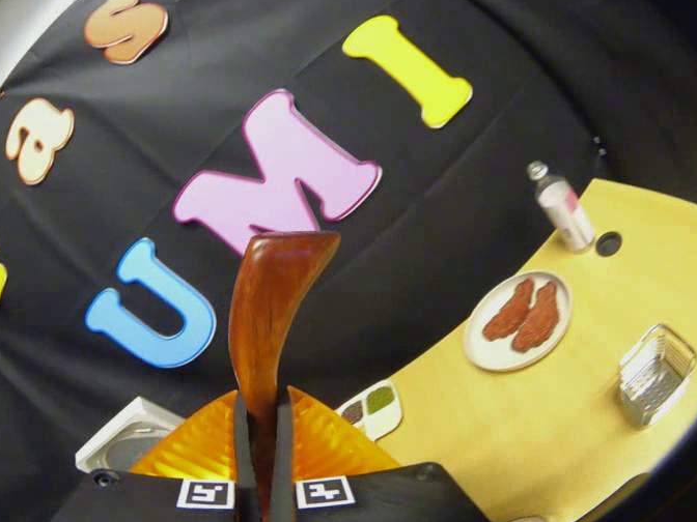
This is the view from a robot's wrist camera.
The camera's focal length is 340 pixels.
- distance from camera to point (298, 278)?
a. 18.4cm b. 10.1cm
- b. 10.1cm
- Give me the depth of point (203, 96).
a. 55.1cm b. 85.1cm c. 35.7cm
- a. 55.1cm
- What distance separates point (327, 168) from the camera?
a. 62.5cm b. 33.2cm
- a. 62.5cm
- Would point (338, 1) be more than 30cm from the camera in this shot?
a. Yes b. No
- a. Yes
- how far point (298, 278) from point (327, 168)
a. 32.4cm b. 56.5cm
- b. 56.5cm
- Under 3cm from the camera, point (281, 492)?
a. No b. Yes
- a. No
